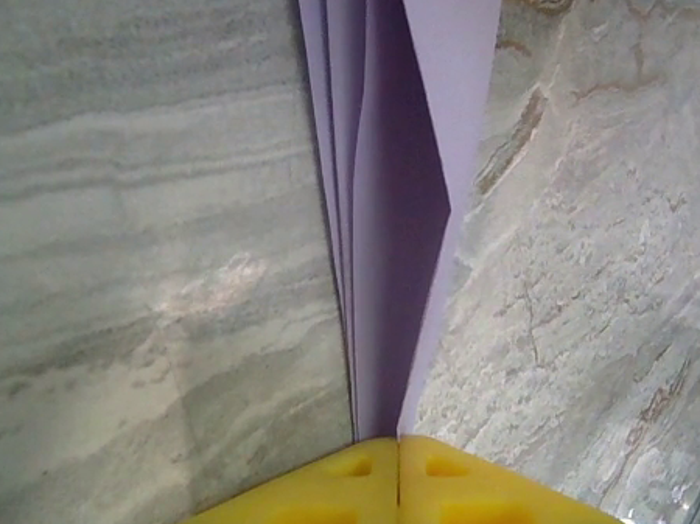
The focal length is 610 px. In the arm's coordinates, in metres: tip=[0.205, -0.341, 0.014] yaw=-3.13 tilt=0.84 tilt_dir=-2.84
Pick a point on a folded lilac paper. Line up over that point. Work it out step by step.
Folded lilac paper: at (408, 181)
Going straight down, the gripper lands at: (377, 464)
Gap right in the image ≈ 0.004 m
Gap up in the image ≈ 0.044 m
Image right, in the arm's axes = (cos(yaw), sin(yaw)) = (cos(-3.13), sin(-3.13)) = (-1.000, -0.012)
Image up, in the arm's axes = (-sin(yaw), cos(yaw)) = (0.012, -1.000)
Move = gap right * image right + gap up * image up = 0.004 * (-1.000, -0.012) + 0.044 * (0.012, -1.000) = (-0.003, -0.044) m
New position = tip + move = (0.205, -0.341) + (-0.003, -0.044) = (0.202, -0.385) m
Length of the move = sqrt((-0.003)^2 + (-0.044)^2) = 0.044 m
Lined up before the move (within 0.02 m)? 0.044 >= 0.02, so no
